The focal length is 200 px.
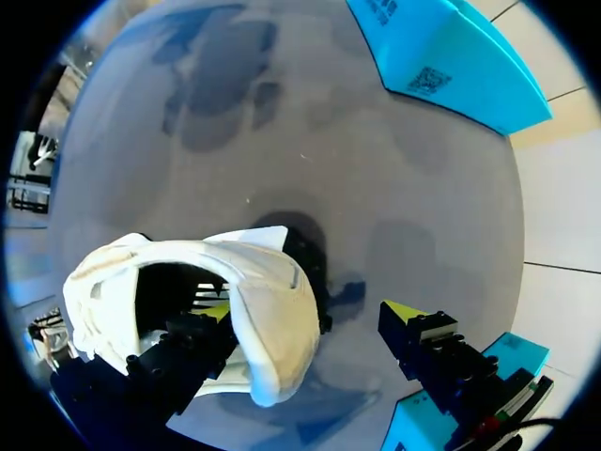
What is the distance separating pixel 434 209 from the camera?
0.184 m

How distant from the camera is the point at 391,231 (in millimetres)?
176

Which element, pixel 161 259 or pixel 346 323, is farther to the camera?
pixel 346 323

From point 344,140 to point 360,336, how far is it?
0.626 ft

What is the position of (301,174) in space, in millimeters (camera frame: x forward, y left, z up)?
(165, 10, 49)

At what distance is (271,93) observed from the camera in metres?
0.160

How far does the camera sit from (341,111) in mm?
169

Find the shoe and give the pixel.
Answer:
(187,300)

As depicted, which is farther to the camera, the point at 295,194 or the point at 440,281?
the point at 440,281

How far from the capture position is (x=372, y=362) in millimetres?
177

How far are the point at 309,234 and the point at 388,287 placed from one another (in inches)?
3.63

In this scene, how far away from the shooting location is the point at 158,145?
144 mm

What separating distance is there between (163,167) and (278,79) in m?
0.147

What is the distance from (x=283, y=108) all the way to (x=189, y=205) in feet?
0.411

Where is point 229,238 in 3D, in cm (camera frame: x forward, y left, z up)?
(14.7, 6.6, -0.6)

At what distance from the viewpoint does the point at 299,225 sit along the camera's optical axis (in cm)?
16.5

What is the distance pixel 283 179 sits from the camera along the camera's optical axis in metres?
0.163
